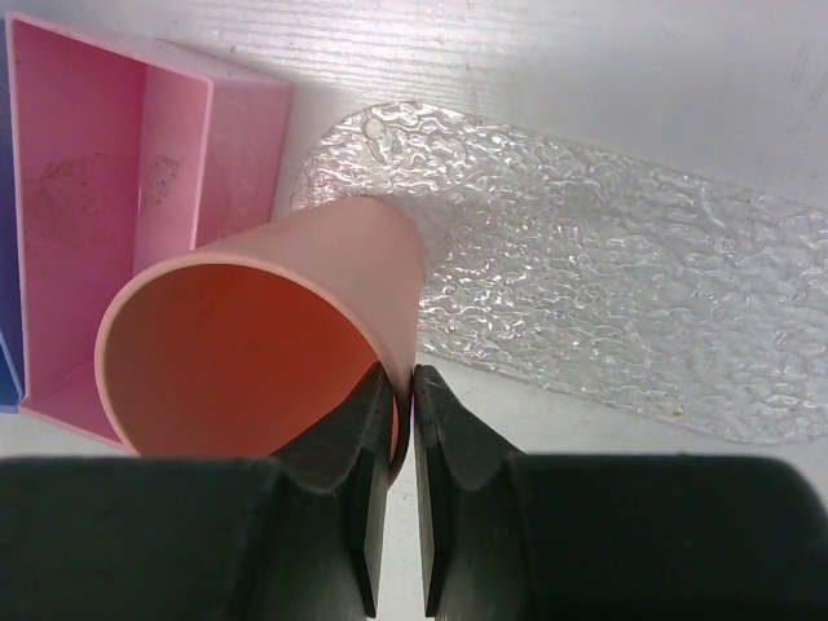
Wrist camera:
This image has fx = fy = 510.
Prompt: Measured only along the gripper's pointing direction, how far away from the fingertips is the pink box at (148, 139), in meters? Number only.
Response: 0.137

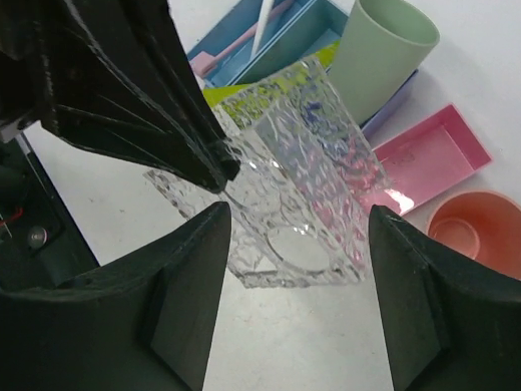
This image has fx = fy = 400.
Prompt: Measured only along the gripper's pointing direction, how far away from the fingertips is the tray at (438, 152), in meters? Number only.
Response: 0.225

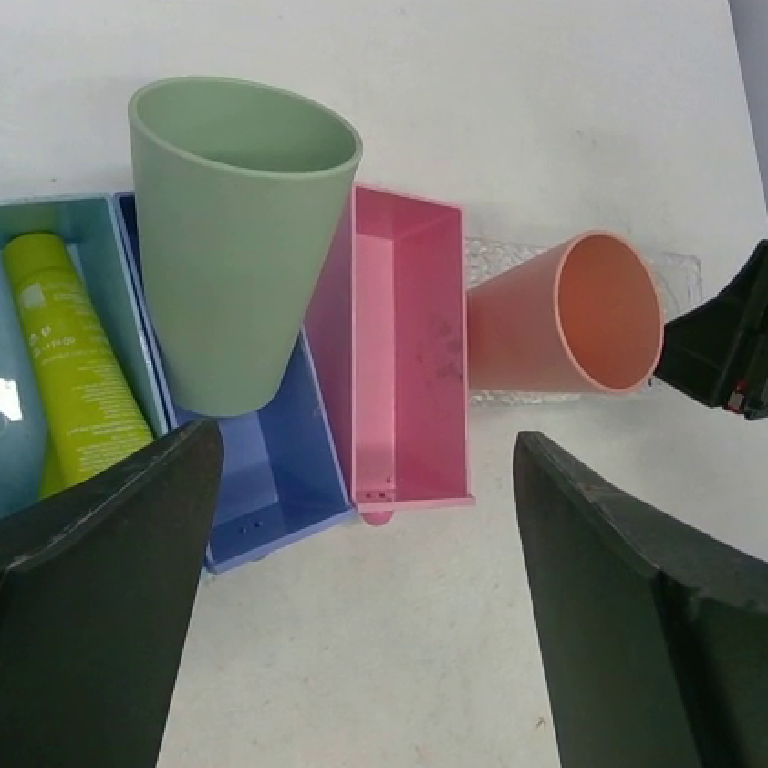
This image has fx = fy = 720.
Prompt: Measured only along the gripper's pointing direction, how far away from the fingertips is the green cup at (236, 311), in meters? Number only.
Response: 0.109

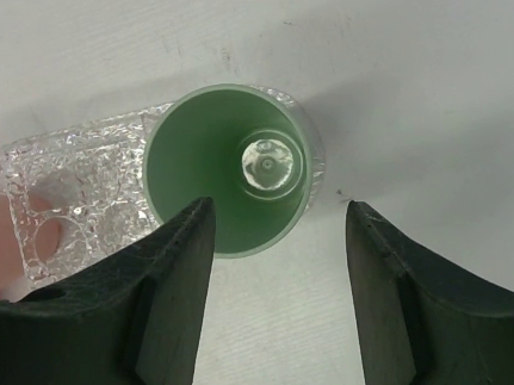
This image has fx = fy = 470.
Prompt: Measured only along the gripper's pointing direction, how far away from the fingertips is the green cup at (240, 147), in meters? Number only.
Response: 0.152

